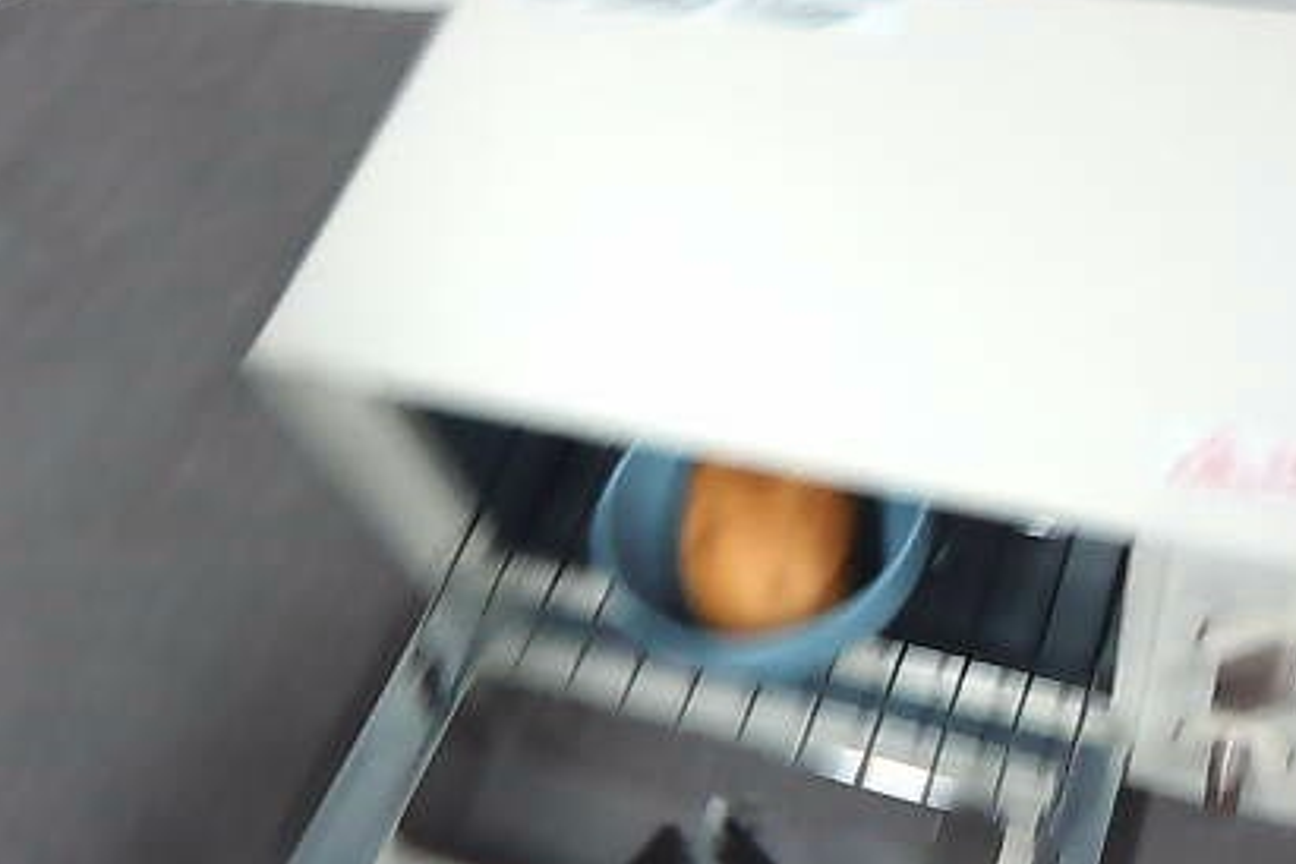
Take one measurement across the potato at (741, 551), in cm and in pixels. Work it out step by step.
Physical size ≈ 6.1 cm
Opposite edges: (678, 541), (853, 570)
Size in pixels = √((853 − 678)² + (570 − 541)²) = 177 px
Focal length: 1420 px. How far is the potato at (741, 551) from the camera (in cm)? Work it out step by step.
Distance = focal length × physical size / size in pixels = 1420 × 6.1 / 177 = 48.9 cm
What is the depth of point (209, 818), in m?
0.613
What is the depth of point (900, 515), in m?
0.474
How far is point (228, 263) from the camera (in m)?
0.778
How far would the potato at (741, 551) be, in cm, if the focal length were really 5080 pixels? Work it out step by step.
Distance = focal length × physical size / size in pixels = 5080 × 6.1 / 177 = 175.1 cm
